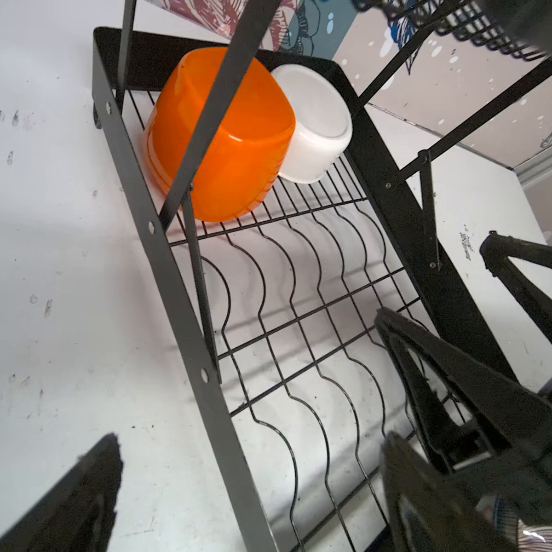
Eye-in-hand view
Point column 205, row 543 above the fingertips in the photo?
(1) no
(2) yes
(1)
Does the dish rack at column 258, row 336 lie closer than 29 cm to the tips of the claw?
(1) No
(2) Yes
(2)
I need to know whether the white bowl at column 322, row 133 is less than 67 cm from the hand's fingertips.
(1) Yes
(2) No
(1)
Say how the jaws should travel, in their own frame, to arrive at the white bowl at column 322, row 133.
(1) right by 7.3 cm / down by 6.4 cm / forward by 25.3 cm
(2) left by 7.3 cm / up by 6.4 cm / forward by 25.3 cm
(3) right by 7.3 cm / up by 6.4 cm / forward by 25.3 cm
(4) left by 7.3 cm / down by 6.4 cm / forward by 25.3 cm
(3)
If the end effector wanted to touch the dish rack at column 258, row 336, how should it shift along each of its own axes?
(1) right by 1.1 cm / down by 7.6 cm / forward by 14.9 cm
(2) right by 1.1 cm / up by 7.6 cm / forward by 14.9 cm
(1)
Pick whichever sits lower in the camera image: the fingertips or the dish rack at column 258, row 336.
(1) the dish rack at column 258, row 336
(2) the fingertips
(2)
